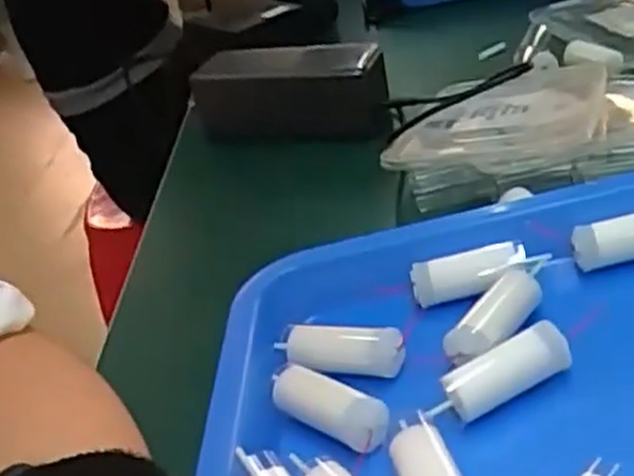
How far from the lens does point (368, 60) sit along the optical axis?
1.807 feet

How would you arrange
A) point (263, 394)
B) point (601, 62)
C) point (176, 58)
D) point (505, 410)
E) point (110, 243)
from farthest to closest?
point (110, 243) → point (176, 58) → point (601, 62) → point (263, 394) → point (505, 410)

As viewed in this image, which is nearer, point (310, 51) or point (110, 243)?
point (310, 51)

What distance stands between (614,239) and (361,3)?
20.11 inches

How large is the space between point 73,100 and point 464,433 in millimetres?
889

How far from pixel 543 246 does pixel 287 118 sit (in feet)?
0.853

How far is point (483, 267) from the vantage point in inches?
14.30

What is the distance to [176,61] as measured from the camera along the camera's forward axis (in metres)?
0.756

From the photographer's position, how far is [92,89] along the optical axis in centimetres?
104.6

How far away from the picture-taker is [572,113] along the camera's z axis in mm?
475

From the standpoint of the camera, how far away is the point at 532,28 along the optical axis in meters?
0.673

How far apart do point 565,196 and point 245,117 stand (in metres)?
0.275

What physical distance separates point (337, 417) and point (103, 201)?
103.8 centimetres

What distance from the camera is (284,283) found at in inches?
15.07

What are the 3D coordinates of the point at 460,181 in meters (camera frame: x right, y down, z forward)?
(0.081, -0.032, 0.457)

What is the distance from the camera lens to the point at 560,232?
1.198 ft

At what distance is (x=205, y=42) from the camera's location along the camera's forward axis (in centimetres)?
69.7

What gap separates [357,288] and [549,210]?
0.096m

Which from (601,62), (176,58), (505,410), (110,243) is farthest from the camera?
(110,243)

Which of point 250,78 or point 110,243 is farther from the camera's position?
point 110,243

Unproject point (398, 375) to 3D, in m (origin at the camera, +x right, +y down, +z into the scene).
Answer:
(0.034, 0.058, 0.339)

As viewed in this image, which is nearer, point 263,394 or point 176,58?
point 263,394

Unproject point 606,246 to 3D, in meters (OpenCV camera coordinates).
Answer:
(0.130, 0.004, 0.356)
